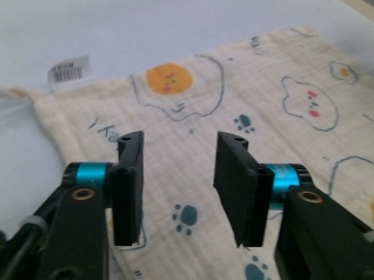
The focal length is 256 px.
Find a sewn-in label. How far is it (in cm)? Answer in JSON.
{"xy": [68, 70], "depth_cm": 18.7}
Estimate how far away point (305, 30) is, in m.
0.283
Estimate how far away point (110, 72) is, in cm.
19.4
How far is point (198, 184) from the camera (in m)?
0.156
